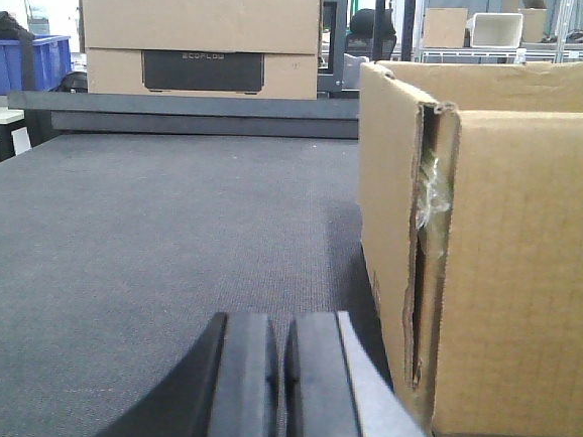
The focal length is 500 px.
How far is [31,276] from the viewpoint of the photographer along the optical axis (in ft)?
1.52

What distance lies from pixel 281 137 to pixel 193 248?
563mm

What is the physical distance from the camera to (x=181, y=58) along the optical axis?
1021 millimetres

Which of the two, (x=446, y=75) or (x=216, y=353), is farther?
(x=446, y=75)

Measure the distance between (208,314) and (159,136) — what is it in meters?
0.71

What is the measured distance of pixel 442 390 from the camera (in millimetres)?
245

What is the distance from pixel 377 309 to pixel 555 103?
0.938 ft

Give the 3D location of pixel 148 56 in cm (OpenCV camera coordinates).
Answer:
(-29.5, -33.5, 101.5)

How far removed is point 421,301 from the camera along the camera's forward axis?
239mm

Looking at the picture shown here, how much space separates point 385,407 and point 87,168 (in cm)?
81.0

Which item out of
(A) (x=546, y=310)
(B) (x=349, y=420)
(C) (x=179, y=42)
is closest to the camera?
(B) (x=349, y=420)

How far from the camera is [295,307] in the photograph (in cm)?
42.2

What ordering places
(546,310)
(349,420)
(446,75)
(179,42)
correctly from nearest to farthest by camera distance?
(349,420)
(546,310)
(446,75)
(179,42)

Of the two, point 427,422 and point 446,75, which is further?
point 446,75

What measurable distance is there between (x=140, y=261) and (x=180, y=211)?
141 mm

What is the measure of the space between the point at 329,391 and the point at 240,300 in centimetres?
35.7

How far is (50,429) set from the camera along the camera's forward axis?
29.4 cm

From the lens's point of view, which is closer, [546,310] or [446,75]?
[546,310]

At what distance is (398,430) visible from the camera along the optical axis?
0.07m

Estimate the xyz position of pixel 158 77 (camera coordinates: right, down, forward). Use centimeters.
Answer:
(-27.8, -29.7, 102.9)

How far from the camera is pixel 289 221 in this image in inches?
23.77

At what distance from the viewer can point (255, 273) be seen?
1.565ft

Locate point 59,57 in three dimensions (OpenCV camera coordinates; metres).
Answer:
(-0.681, -0.472, 1.435)
